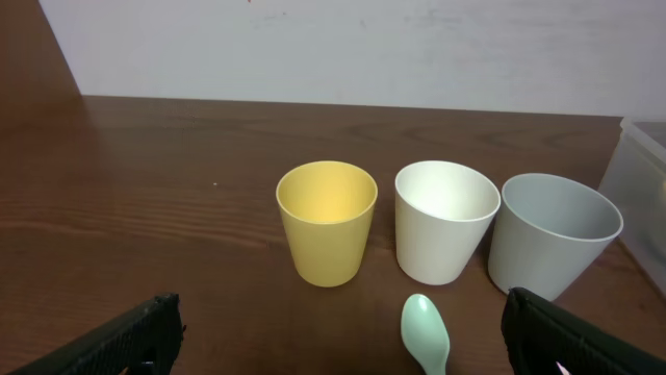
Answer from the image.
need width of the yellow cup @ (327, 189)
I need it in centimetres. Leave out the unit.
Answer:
6.7
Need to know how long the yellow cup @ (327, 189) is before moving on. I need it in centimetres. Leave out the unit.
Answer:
10.1
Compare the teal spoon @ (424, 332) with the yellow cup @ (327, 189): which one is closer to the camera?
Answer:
teal spoon
